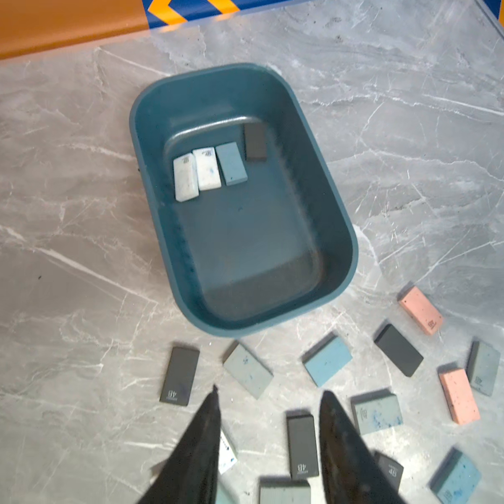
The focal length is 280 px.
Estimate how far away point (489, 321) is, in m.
0.319
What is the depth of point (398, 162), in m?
0.364
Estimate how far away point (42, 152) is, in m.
0.312
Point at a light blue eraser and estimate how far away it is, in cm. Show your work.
Location: (229, 154)
Edge pixels: (225, 143), (237, 183)
Apparent span = √((237 − 225)² + (183 − 143)²) = 42 px
True span ≈ 4.8 cm
Depth = focal length × true span ÷ apparent span = 280 × 4.8 ÷ 42 = 32.0 cm
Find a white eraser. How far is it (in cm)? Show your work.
Location: (209, 181)
Edge pixels: (203, 148), (210, 189)
Apparent span = √((210 − 203)² + (189 − 148)²) = 42 px
True span ≈ 4.7 cm
Depth = focal length × true span ÷ apparent span = 280 × 4.7 ÷ 42 = 31.3 cm
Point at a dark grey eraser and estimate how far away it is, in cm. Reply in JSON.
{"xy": [181, 370], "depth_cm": 26.0}
